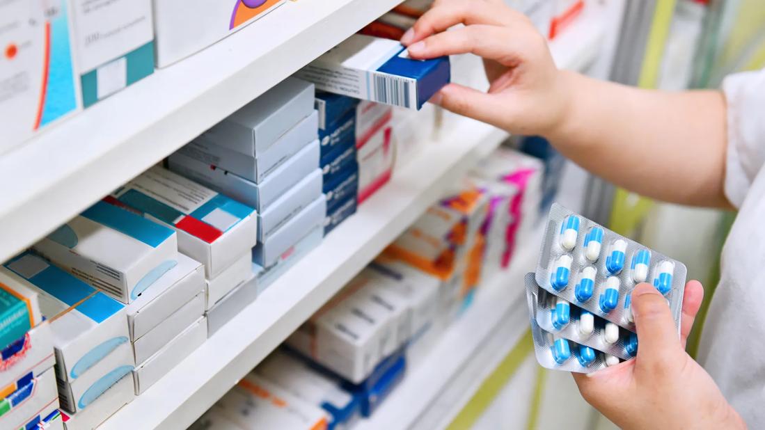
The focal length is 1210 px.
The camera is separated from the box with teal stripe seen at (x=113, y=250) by 0.66 m.
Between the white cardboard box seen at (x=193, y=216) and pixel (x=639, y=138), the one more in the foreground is the white cardboard box seen at (x=193, y=216).
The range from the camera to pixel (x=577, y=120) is 0.85 m.
